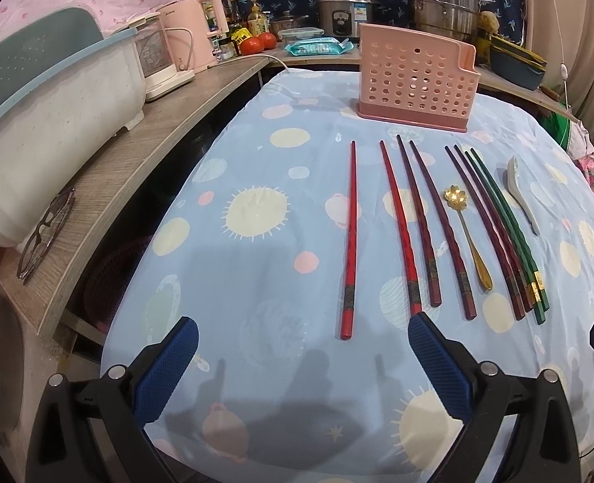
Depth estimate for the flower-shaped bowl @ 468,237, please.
The flower-shaped bowl @ 468,237 lies at roughly 8.0 inches from the camera.
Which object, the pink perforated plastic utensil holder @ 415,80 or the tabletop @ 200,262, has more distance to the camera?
Out of the pink perforated plastic utensil holder @ 415,80 and the tabletop @ 200,262, the one further from the camera is the pink perforated plastic utensil holder.
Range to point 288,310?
The distance from the camera to point 288,310 is 7.2 inches.
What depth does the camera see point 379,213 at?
The distance between the camera and point 379,213 comes out to 9.0 inches.
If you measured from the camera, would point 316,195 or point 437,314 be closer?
Point 316,195 and point 437,314 differ in depth, and the closer of them is point 437,314.
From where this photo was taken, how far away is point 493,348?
Seen from the camera, point 493,348 lies at a depth of 5.5 inches.
